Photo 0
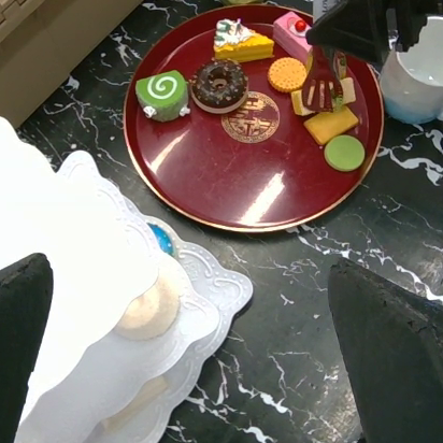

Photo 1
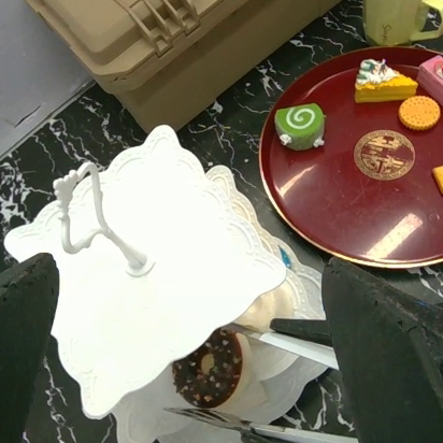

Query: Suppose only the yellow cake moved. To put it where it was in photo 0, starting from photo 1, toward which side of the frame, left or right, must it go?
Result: Left.
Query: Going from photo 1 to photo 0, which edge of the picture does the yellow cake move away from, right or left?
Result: Right.
